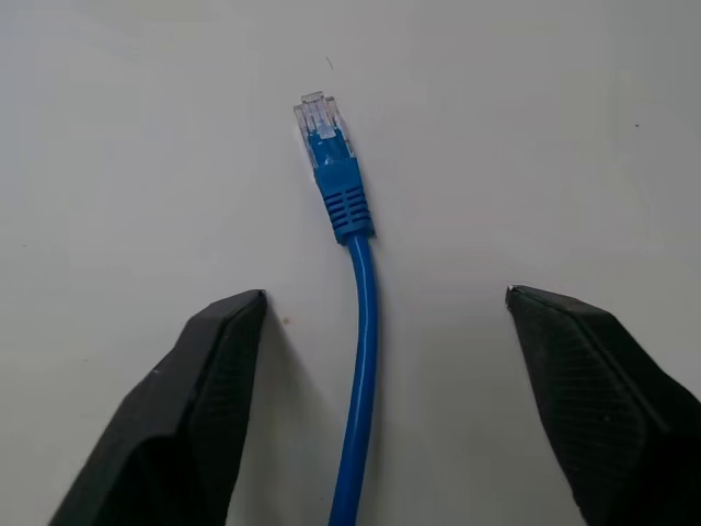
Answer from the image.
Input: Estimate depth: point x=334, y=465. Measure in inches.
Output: Around 3.8in
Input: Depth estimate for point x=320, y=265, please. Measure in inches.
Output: Around 4.3in
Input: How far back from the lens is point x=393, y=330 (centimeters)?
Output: Around 10.5cm
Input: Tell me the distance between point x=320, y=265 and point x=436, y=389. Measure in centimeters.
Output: Around 4.1cm
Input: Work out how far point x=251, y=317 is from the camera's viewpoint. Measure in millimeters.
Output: Around 89mm
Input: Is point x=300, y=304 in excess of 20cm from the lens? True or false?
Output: False
